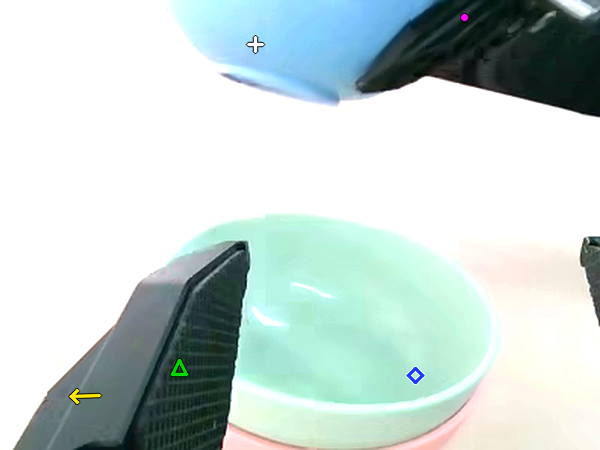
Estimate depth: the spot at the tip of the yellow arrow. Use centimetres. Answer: 7 cm or so.
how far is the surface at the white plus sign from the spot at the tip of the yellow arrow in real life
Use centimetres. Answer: About 20 cm, straight-line.
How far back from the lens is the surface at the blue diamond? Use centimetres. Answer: 27 cm or so.
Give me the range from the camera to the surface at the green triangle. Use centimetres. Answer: 7 cm, roughly.
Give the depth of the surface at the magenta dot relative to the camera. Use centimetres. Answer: About 23 cm from the camera.
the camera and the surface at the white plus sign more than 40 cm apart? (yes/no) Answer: no
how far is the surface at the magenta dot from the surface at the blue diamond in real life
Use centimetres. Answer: Looks like 16 cm.
